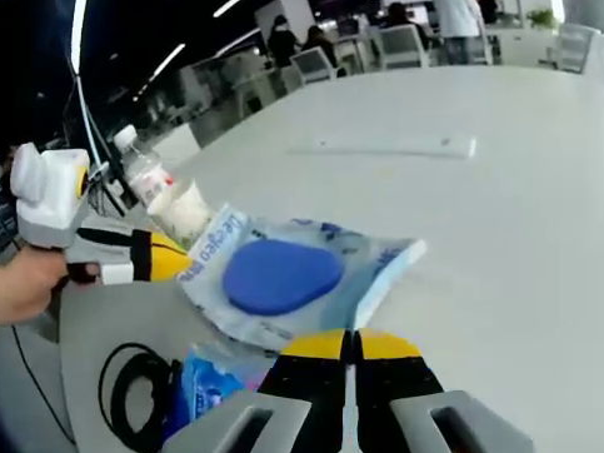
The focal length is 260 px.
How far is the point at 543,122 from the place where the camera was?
0.801 ft

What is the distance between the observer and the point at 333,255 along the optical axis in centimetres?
18.5

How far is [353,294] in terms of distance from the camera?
148 millimetres

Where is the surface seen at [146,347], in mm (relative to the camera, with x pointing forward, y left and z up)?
(202, 153, -114)

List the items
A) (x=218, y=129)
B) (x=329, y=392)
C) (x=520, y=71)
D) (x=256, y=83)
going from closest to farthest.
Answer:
(x=329, y=392)
(x=520, y=71)
(x=256, y=83)
(x=218, y=129)

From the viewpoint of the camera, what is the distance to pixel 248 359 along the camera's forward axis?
0.176 meters

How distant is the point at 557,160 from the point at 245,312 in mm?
350

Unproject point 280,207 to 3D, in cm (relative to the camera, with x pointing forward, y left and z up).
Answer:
(32.0, 2.6, 2.3)

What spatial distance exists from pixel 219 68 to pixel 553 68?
17.334 ft

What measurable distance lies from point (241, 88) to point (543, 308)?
5046 mm

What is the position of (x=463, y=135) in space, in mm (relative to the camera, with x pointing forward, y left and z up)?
(289, -212, 122)

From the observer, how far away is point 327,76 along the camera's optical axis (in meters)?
2.641

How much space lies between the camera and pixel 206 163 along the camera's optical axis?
618 mm

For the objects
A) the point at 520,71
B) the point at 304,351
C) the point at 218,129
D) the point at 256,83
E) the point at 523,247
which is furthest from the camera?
the point at 218,129

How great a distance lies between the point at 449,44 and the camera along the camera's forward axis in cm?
173.1

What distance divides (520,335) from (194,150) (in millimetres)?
2247

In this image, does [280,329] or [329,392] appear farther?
[280,329]

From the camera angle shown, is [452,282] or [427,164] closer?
[452,282]

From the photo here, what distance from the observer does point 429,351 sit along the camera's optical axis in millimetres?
132

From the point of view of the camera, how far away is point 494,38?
157.0 cm

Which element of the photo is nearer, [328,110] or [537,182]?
[537,182]

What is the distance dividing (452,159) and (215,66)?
5.310 m

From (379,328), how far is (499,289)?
0.086 m
